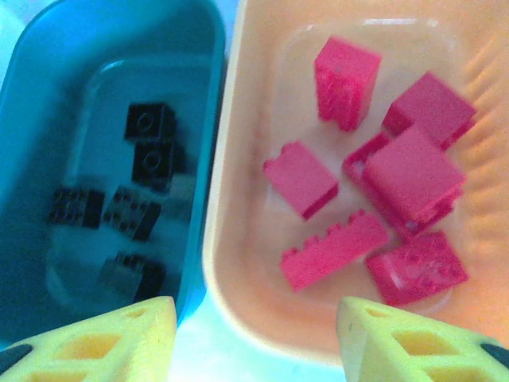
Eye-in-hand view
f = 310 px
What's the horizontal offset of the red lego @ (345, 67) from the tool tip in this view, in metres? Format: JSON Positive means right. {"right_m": 0.050}
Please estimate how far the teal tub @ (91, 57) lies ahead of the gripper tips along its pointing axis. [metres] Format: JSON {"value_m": 0.225}
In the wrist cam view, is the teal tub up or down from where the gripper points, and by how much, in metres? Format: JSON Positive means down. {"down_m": -0.062}
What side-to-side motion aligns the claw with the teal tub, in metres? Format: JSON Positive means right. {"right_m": -0.141}
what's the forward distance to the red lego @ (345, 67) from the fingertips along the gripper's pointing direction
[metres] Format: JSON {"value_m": 0.115}
